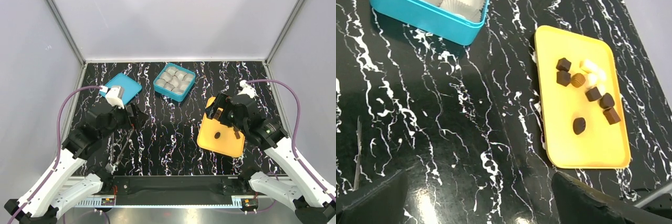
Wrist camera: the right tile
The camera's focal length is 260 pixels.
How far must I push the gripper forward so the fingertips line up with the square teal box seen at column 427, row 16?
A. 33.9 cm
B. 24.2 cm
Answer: A
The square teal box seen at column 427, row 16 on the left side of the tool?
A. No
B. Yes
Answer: B
